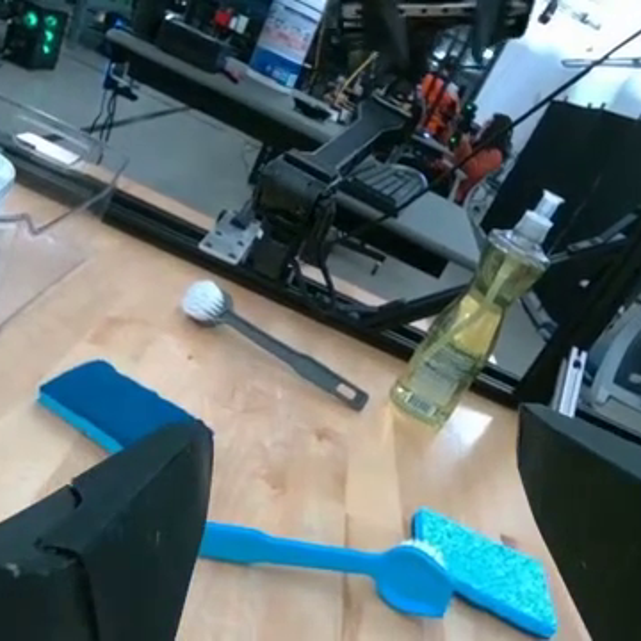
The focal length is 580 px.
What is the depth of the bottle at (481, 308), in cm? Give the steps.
Actual size ≈ 24.9 cm
Edges: (412, 416), (555, 194)
Size in pixels = √((555 - 412)² + (416 - 194)²) = 264 px
Depth = focal length × actual size / size in pixels = 580 × 24.9 / 264 = 54.7 cm
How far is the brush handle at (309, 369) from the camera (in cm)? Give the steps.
Actual size ≈ 15.9 cm
Edges: (223, 316), (365, 403)
Size in pixels = √((365 - 223)² + (403 - 316)²) = 167 px
Depth = focal length × actual size / size in pixels = 580 × 15.9 / 167 = 55.2 cm
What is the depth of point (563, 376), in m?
0.67
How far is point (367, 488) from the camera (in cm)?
45.3
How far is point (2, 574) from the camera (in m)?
0.05
